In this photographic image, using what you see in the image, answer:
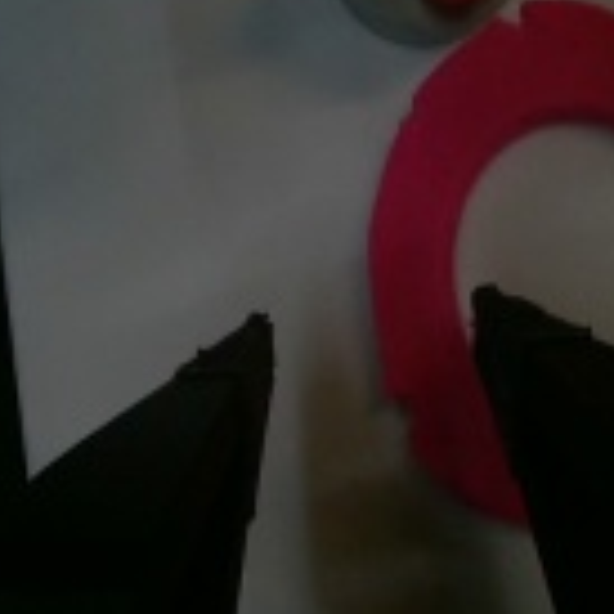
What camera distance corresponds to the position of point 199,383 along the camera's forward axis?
11.2 cm

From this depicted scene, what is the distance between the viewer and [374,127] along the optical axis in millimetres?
173

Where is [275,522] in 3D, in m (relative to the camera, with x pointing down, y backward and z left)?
(0.038, -0.170, 0.007)

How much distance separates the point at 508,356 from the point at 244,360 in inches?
1.84

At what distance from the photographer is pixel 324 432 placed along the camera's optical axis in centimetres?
16.9

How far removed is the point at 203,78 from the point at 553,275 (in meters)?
0.098

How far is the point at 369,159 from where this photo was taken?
0.173 meters

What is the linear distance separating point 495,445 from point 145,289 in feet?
0.303

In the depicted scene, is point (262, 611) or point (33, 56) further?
point (33, 56)

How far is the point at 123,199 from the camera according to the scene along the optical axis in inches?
7.45

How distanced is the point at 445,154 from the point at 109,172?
9.0 cm

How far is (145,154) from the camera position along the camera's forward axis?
189 mm

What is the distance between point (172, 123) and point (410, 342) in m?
0.078

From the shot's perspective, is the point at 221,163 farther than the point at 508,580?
Yes

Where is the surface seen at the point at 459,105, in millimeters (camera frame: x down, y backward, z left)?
(-36, -163, -36)

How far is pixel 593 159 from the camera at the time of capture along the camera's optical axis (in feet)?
0.521

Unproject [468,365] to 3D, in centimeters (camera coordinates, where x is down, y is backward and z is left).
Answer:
(1.0, -15.9, -3.7)

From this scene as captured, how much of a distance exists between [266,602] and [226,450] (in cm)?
6.8

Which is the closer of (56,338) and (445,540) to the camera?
(445,540)

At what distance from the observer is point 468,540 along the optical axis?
0.520 ft

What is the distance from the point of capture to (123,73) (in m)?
0.193
